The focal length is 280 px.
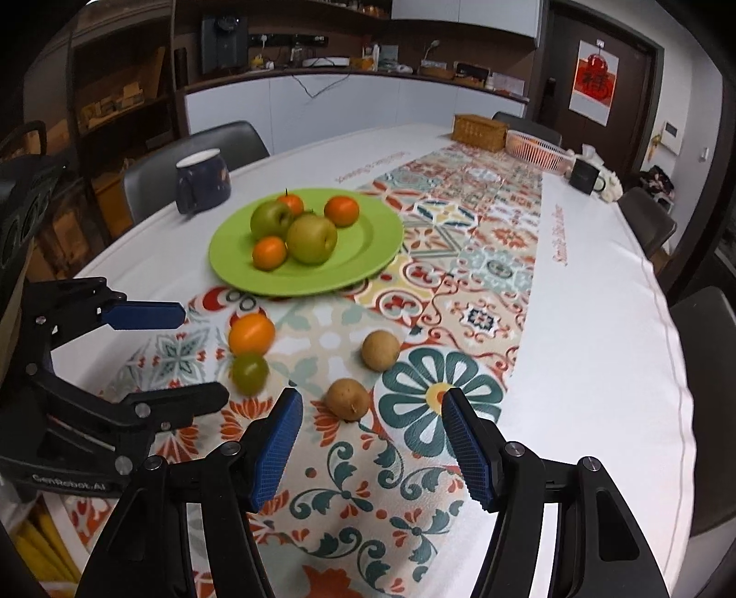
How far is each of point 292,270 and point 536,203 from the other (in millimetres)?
485

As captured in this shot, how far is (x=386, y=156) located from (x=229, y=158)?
0.36 m

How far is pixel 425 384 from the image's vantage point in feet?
0.65

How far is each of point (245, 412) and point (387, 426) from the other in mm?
98

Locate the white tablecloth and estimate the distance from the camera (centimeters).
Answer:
(598,331), 24.5 centimeters

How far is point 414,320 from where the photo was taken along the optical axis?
0.24 m

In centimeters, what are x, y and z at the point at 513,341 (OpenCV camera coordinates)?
(12.5, 2.2, 23.1)

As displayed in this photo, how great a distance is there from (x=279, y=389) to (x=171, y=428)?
0.322ft

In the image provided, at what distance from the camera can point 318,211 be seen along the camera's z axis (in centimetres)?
35.0

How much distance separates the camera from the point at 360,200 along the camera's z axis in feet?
1.16

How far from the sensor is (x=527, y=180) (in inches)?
22.58

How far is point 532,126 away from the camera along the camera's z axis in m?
0.96

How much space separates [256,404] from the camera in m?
0.18

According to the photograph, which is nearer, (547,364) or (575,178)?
(547,364)

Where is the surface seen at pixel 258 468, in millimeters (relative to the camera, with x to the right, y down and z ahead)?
(-33, 44, 68)

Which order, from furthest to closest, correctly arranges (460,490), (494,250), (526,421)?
(494,250) > (526,421) > (460,490)

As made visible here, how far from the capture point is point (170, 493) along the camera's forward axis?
0.177 feet

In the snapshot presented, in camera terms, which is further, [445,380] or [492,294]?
[492,294]
